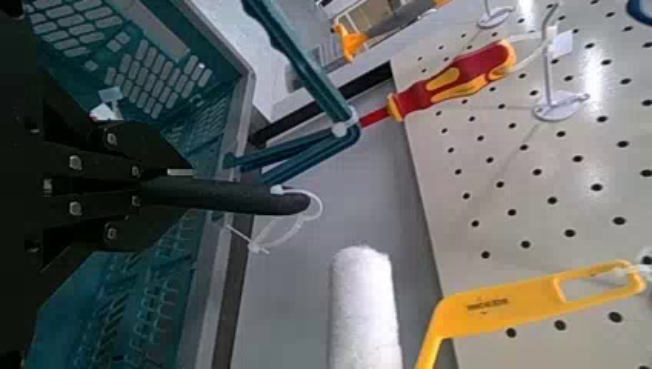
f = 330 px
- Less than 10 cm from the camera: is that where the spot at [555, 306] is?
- no
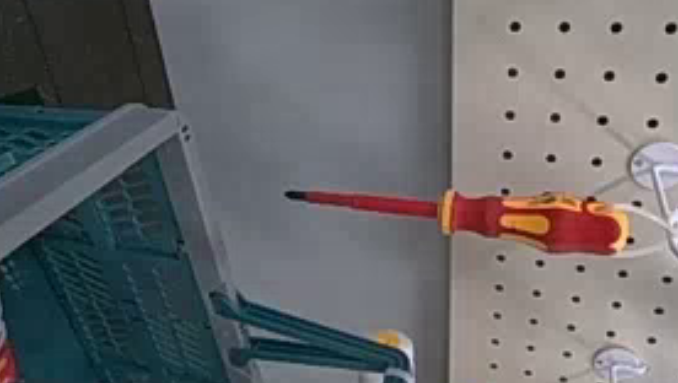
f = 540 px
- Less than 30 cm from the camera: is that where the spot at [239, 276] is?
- no
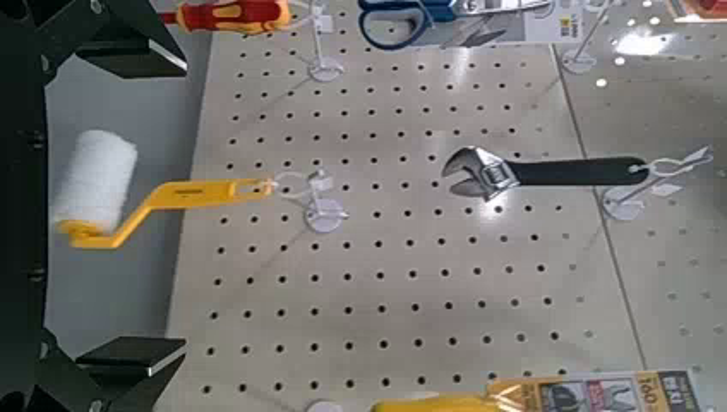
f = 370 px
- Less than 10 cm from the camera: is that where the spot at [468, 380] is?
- no
